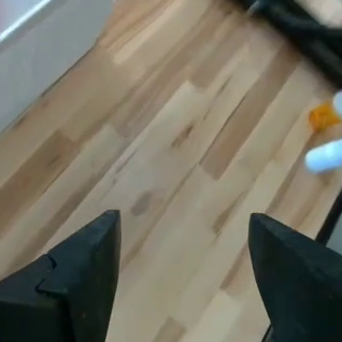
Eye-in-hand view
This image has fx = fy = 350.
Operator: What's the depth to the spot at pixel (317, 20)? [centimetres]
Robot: 64 cm.
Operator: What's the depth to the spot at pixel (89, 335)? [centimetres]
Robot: 8 cm.
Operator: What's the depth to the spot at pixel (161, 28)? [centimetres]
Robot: 56 cm.
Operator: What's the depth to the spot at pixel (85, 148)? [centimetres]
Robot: 47 cm.
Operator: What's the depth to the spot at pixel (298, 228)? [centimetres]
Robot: 56 cm.
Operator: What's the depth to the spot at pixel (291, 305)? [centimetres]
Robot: 8 cm.
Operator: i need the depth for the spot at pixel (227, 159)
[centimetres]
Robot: 54 cm.
